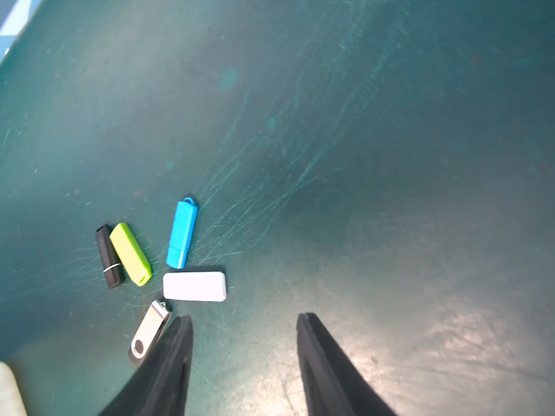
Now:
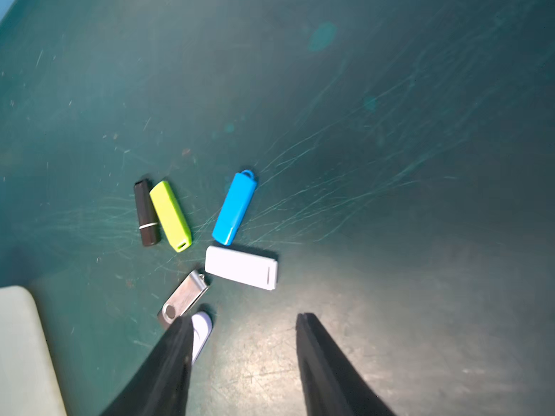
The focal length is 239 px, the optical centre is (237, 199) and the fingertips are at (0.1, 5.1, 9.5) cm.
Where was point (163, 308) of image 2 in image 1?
[132, 344]
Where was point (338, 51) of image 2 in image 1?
[241, 87]
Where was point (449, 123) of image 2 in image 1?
[328, 127]
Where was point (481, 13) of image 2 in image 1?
[331, 43]
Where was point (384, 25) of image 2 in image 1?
[270, 62]
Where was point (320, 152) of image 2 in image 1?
[242, 170]
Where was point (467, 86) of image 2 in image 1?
[334, 97]
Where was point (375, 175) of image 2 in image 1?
[286, 179]
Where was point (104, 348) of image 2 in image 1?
[83, 405]
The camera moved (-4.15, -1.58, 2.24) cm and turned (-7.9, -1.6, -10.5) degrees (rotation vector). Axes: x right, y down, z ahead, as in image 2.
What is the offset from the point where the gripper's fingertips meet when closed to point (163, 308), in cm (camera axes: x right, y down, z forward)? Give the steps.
Match in image 1: (132, 344)
Lens distortion: small
Without the rotation = (132, 344) rotated by (7.9, 1.6, 10.5) degrees = (126, 282)
Disparity in x = 126 - 163 = -37 px
Pixels from centre = 126 - 237 = -111 px
Depth = (focal length × move right - pixels from centre × move ahead) / disparity = (239 × (-4.15) - (-111) × 2.24) / (-37) = (-991.85 - (-248.64)) / (-37) = -743.21 / (-37) = 20.1 cm
Right of the camera ≈ -6.2 cm
Down from the camera ≈ 8.6 cm
Offset = (right, down, depth) - fingertips = (-6.2, 8.6, 20.1) - (0.1, 5.1, 9.5) = (-6.3, 3.5, 10.6) cm
Between the fingers? no
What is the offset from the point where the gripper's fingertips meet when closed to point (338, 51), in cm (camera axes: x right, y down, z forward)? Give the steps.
Match in image 1: (241, 87)
Lens distortion: small
Without the rotation = (241, 87) rotated by (7.9, 1.6, 10.5) degrees = (273, 47)
Disparity in x = 273 - 338 = -65 px
Pixels from centre = 273 - 237 = 36 px
Depth = (focal length × move right - pixels from centre × move ahead) / disparity = (239 × (-4.15) - 36 × 2.24) / (-65) = (-991.85 - 80.64) / (-65) = -1072.49 / (-65) = 16.5 cm
Right of the camera ≈ 7.0 cm
Down from the camera ≈ -9.5 cm
Offset = (right, down, depth) - fingertips = (7.0, -9.5, 16.5) - (0.1, 5.1, 9.5) = (6.9, -14.6, 7.0) cm
Between the fingers? no
